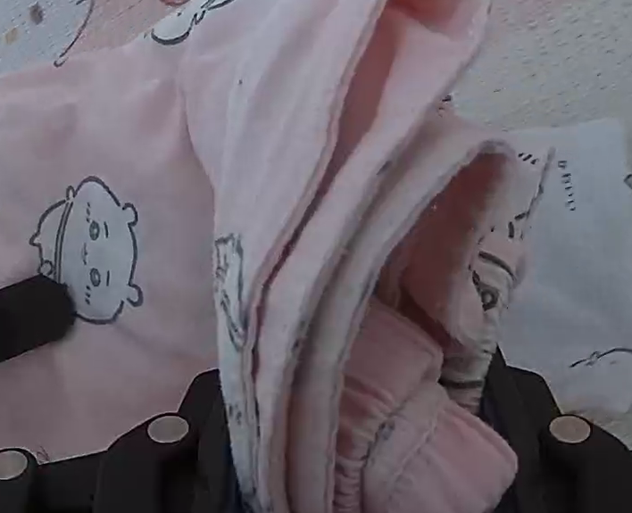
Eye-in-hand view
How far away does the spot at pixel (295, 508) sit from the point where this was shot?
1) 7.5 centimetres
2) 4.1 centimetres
1
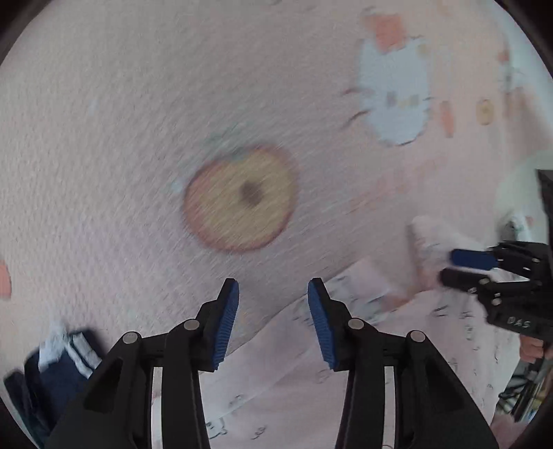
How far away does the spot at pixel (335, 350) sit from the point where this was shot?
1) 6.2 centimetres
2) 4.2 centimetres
1
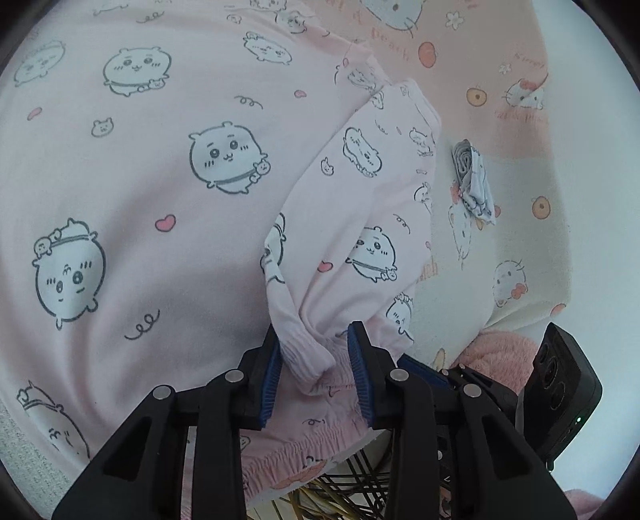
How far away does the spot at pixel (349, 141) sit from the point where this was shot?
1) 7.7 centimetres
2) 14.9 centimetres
2
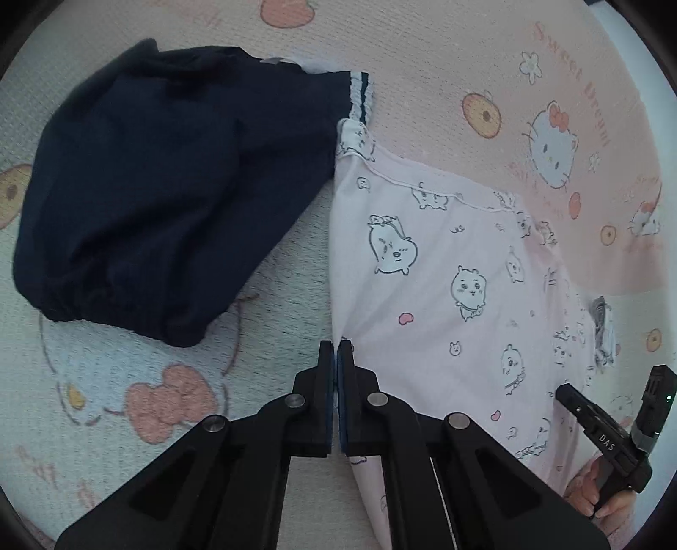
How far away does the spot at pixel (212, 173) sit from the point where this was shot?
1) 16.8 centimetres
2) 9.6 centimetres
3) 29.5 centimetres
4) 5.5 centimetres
2
